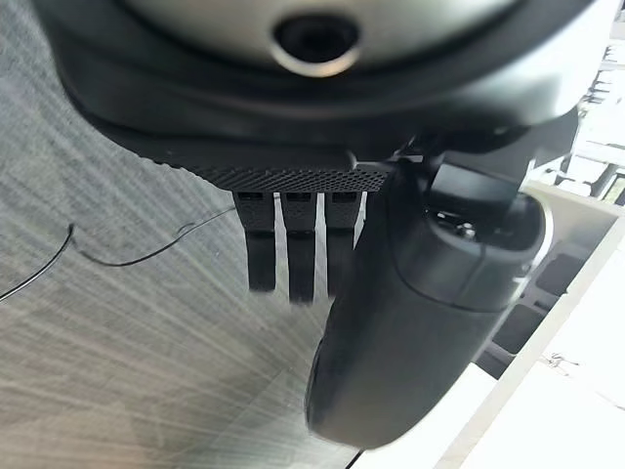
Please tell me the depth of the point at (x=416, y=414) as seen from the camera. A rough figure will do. ~3 in
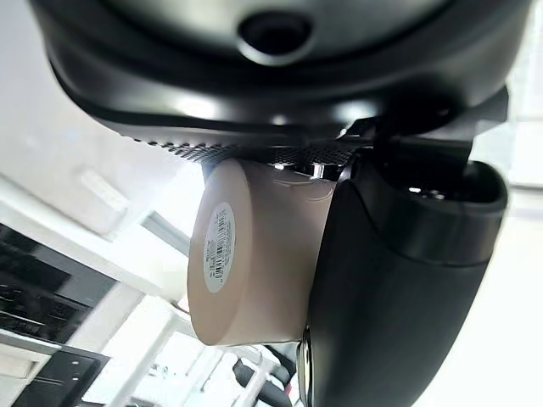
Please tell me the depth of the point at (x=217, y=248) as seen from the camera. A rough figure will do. ~4 in
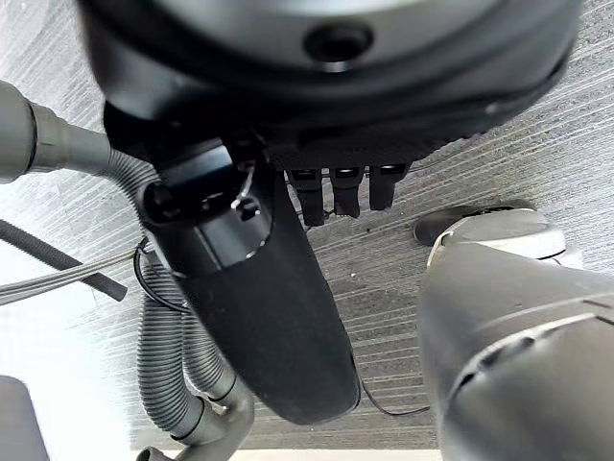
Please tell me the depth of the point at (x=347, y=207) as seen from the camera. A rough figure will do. ~9 in
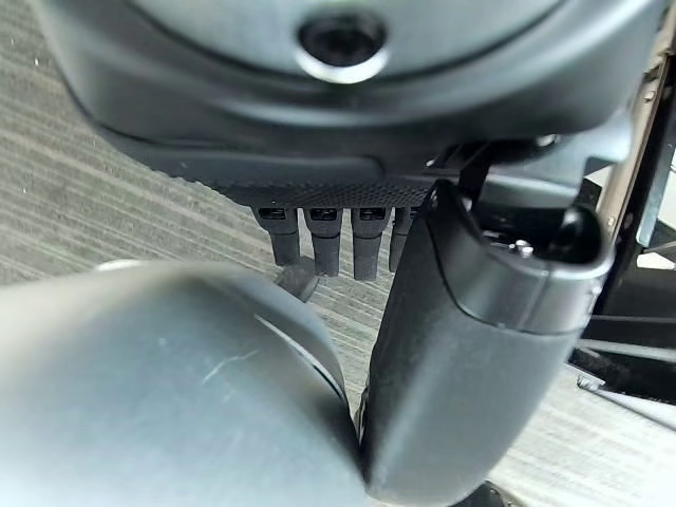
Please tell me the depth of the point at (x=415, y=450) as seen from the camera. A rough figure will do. ~3 in
